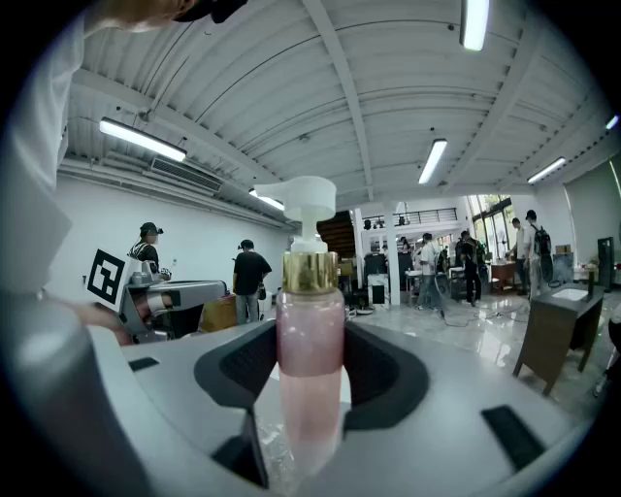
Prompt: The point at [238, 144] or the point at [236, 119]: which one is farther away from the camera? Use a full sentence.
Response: Between the point at [238, 144] and the point at [236, 119], the object deeper in the scene is the point at [238, 144].

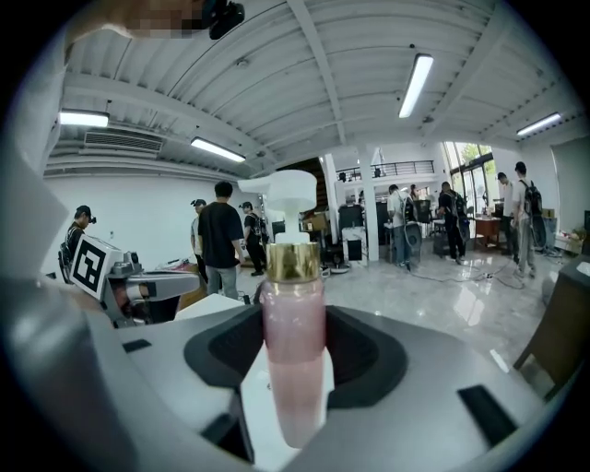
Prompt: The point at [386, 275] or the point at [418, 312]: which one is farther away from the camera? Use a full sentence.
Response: Between the point at [386, 275] and the point at [418, 312], the object deeper in the scene is the point at [386, 275].

